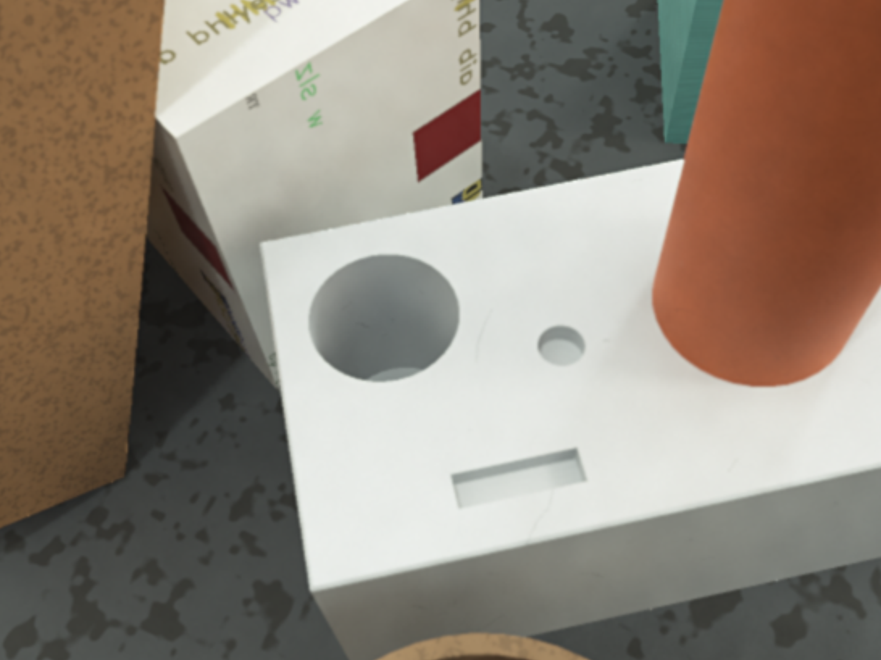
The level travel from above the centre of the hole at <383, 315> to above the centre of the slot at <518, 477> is 3 cm.
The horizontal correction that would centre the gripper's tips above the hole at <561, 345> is 6 cm.
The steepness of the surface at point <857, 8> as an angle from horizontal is 90 degrees.
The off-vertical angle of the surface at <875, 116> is 0 degrees.
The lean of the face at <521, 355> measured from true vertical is 90 degrees.
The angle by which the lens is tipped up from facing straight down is 32 degrees.
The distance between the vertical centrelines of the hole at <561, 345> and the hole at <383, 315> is 3 cm.
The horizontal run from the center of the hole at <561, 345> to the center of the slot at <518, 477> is 2 cm.
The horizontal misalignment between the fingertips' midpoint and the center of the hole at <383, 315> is 6 cm.
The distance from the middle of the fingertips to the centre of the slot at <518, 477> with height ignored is 3 cm.
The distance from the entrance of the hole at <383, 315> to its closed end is 4 cm.
